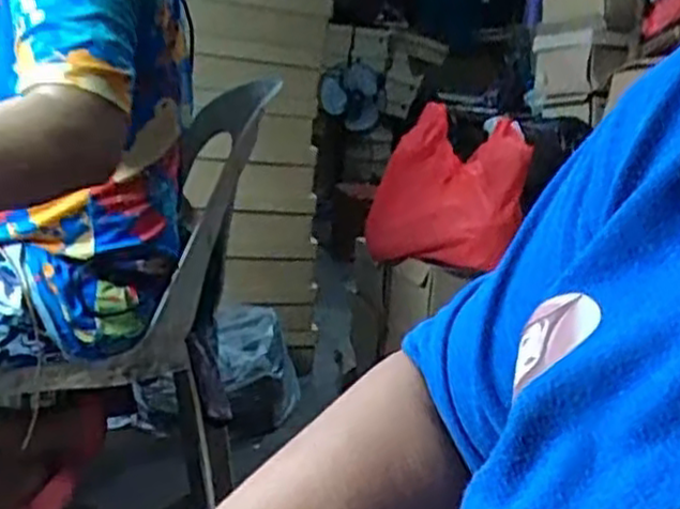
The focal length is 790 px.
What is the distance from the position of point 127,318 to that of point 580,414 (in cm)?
86.4

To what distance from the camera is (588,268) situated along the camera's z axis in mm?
227

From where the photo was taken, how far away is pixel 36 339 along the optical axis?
948mm

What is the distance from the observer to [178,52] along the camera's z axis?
101.2 cm

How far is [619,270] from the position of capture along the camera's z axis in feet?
0.712

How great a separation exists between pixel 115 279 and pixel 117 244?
1.81 inches

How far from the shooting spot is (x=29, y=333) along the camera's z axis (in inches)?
37.06

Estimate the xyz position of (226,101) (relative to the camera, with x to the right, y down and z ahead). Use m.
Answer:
(-0.189, -0.257, 1.334)

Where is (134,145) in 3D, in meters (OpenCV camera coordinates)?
(-0.240, -0.127, 0.940)

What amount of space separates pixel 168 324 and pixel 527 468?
0.916 m

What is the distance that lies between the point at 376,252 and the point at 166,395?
556 millimetres

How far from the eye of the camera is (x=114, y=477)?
148.7cm

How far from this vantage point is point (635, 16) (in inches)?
49.96

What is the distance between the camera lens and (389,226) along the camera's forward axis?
4.009 feet

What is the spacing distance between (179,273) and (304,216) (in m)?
1.047

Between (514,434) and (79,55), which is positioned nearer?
(514,434)

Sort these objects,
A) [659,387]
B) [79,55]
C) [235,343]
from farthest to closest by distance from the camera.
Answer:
[235,343], [79,55], [659,387]

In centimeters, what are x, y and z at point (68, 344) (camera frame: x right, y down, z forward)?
(-32.5, 10.9, 96.6)

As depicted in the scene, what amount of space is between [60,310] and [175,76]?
319 millimetres

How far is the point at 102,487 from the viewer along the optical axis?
146.9 cm

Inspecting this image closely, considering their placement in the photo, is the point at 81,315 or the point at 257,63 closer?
the point at 81,315

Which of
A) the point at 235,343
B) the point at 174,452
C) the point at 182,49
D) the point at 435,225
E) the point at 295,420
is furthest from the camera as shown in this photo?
the point at 295,420

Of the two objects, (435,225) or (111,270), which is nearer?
(111,270)
